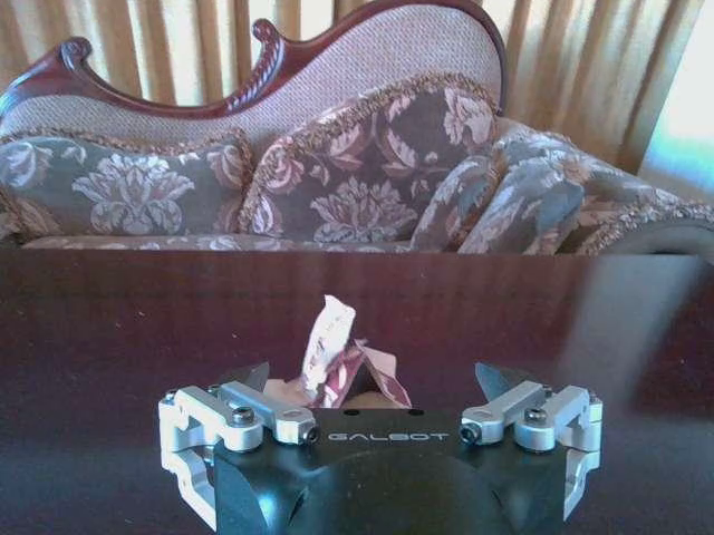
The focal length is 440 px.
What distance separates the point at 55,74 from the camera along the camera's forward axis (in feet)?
4.358

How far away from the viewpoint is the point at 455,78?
1224 mm

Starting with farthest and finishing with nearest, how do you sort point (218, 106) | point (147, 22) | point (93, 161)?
point (147, 22) → point (218, 106) → point (93, 161)

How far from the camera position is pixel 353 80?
1.358m

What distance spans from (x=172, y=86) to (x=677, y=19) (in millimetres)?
2229

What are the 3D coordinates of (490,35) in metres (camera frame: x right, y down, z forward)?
(0.441, -0.751, 1.384)

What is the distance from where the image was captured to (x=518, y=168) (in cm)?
95.4

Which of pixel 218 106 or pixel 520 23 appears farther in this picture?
pixel 520 23

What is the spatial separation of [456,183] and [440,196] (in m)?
0.062

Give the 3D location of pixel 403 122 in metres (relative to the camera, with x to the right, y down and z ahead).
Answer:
(0.144, -0.417, 1.228)

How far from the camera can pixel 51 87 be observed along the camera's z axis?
1.331 metres

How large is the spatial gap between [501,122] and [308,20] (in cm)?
94.3

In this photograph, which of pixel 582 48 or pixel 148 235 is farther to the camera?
pixel 582 48

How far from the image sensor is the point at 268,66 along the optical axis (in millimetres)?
1403

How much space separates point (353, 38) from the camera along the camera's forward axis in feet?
4.458

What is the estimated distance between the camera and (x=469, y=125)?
1.235 m

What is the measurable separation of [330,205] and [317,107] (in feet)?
1.168

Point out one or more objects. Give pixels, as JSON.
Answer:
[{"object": "wrapper", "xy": [335, 354]}]
